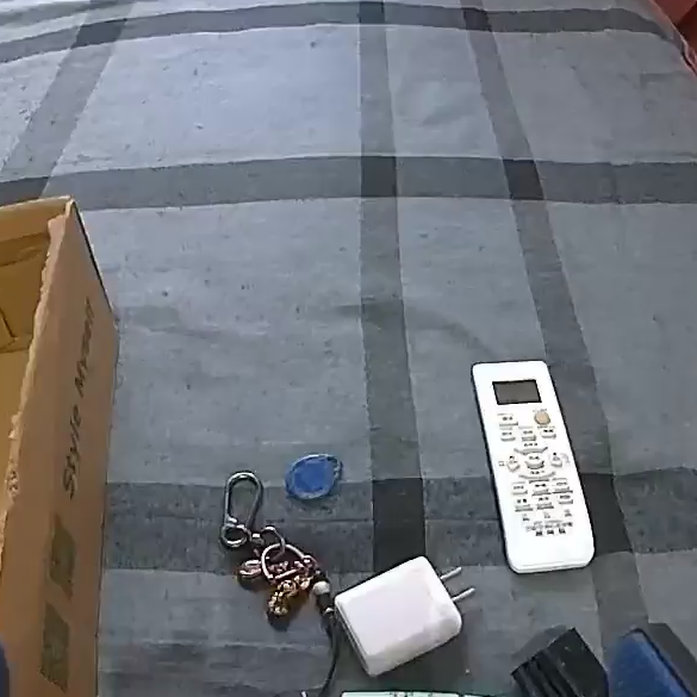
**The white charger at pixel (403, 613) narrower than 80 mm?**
yes

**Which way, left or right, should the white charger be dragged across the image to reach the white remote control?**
right

